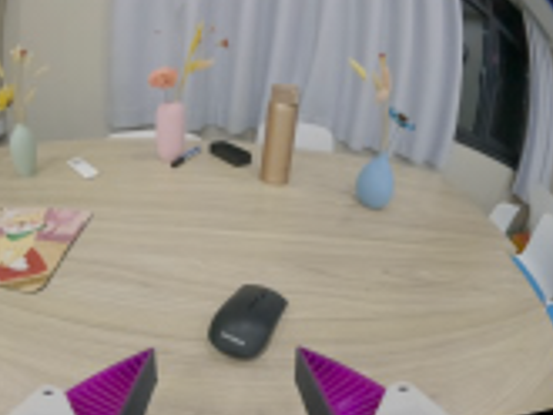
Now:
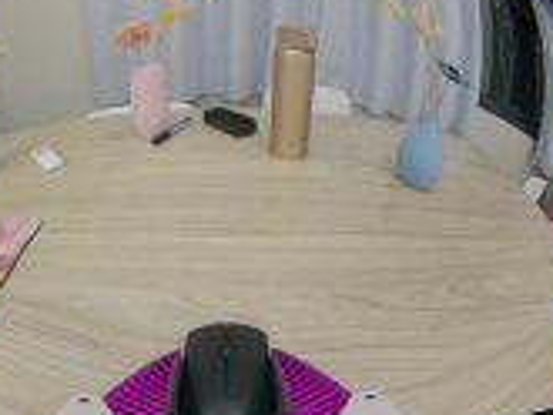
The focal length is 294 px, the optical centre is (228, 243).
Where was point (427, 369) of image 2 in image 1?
[361, 312]
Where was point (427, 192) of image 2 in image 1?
[380, 211]
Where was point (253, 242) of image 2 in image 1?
[246, 235]
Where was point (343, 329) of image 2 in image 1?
[303, 284]
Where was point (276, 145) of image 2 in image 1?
[265, 174]
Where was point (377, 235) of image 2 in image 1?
[332, 236]
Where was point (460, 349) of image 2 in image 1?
[389, 306]
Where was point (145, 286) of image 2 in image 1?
[178, 255]
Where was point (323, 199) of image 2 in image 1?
[296, 212]
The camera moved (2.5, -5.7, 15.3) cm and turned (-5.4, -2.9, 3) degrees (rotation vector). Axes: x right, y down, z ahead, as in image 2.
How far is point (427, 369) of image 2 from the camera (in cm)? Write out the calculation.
In image 1: (361, 312)
Lens distortion: too large to triangulate
Depth by eye ~ 18.1 cm
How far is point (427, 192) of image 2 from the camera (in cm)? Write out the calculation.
In image 1: (380, 211)
Lens distortion: too large to triangulate
Depth by eye ~ 40.1 cm
